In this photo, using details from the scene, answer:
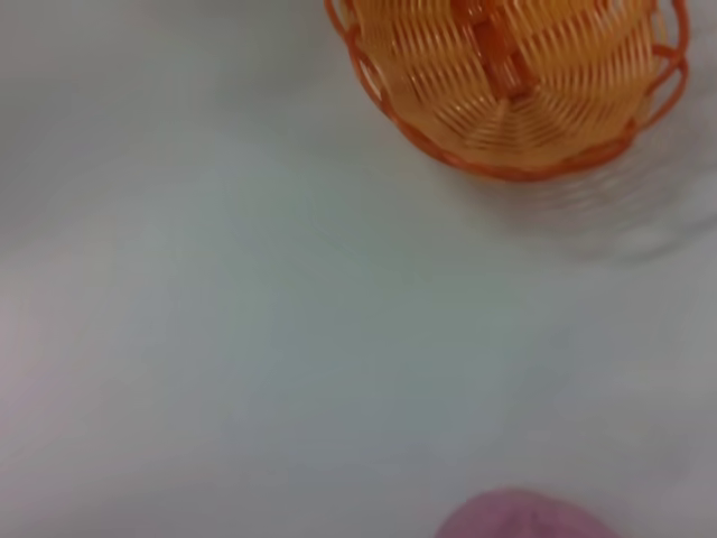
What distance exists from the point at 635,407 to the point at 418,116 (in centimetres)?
13.1

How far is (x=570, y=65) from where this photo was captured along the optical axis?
265mm

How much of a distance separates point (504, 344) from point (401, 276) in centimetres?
4.7

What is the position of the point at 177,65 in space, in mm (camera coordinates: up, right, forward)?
(95, -87, 316)

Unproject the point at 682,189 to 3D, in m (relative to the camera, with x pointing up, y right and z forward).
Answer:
(0.030, 0.119, 0.258)

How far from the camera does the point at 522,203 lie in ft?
0.872

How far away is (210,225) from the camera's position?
0.282 metres

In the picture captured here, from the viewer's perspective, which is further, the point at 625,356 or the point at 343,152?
the point at 343,152

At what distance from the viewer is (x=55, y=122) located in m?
0.314

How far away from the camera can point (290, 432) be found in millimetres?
245

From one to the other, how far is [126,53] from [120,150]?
0.175 feet

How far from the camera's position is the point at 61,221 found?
0.963 feet

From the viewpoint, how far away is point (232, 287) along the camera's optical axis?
270 mm

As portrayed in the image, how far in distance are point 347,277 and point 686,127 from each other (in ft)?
0.474

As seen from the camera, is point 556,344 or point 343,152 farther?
point 343,152

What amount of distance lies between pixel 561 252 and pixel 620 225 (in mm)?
24

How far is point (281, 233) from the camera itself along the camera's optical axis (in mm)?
276

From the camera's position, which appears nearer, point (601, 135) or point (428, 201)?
point (601, 135)

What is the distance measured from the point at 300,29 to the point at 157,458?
196mm

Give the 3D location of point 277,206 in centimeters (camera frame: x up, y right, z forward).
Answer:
(2.7, -3.7, 28.1)

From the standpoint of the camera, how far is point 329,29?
1.016 feet
